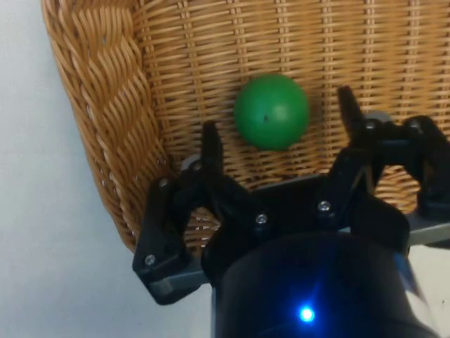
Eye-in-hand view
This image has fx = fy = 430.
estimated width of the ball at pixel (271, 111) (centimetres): 4.6
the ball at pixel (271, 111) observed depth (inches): 9.8
